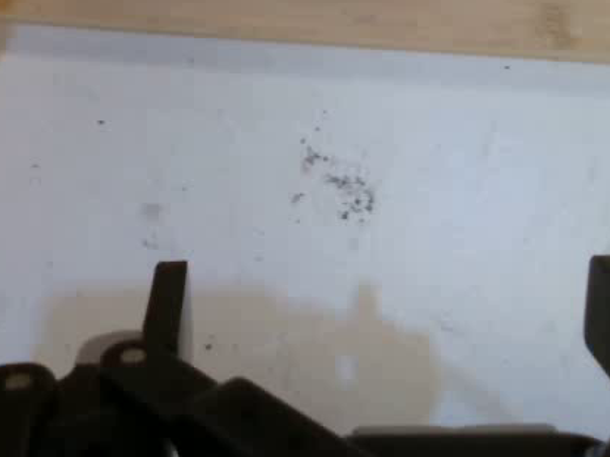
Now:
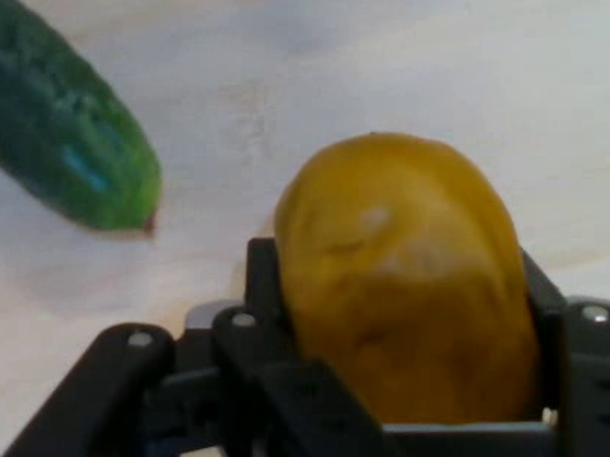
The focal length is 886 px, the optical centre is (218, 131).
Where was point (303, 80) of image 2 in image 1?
out of view
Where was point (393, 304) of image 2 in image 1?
out of view
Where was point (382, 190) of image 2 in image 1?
out of view
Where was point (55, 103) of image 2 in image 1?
out of view
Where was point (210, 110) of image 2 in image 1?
out of view
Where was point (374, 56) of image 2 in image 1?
out of view
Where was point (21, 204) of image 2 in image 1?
out of view
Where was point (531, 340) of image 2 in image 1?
out of view
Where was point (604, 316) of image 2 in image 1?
out of view
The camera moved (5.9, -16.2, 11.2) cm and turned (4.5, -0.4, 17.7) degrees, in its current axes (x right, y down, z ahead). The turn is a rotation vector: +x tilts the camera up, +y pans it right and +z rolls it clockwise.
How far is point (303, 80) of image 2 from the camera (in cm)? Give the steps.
Same point in image 1: out of view, so can't triangulate
Depth by eye ≈ 27.6 cm
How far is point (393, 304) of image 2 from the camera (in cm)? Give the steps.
Same point in image 1: out of view, so can't triangulate
Depth by eye ≈ 14.5 cm
